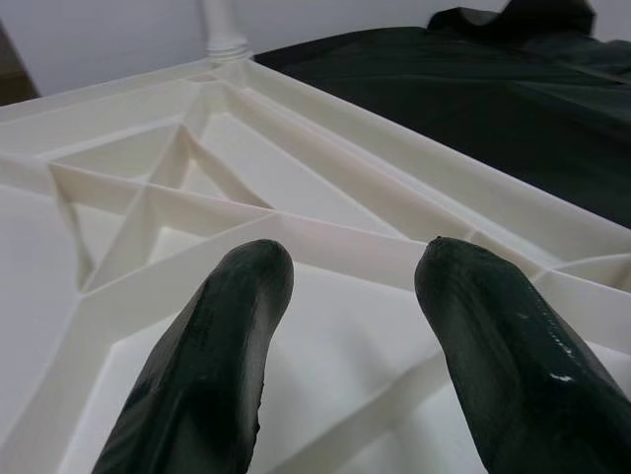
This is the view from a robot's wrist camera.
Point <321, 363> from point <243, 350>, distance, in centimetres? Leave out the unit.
11
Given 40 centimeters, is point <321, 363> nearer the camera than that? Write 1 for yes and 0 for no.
1
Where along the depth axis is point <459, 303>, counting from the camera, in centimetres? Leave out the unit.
8
